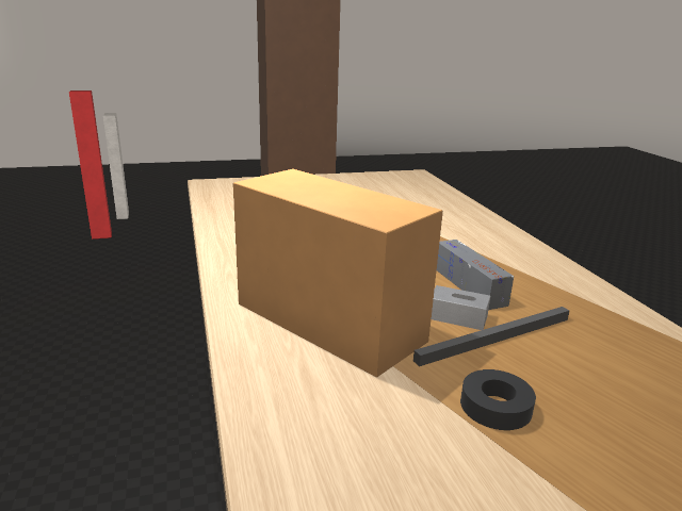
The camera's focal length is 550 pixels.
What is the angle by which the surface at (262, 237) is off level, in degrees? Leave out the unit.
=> 90
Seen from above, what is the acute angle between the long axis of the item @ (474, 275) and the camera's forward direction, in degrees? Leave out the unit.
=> 23
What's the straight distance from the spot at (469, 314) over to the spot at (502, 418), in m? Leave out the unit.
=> 0.179
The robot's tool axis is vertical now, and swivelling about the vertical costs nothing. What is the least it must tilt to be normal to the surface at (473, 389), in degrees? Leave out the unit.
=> 0
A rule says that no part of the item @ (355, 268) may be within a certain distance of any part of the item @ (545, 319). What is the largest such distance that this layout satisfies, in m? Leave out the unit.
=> 0.009
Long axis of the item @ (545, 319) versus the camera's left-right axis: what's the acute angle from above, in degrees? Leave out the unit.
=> 29
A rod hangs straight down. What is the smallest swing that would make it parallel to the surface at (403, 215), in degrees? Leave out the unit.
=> 90
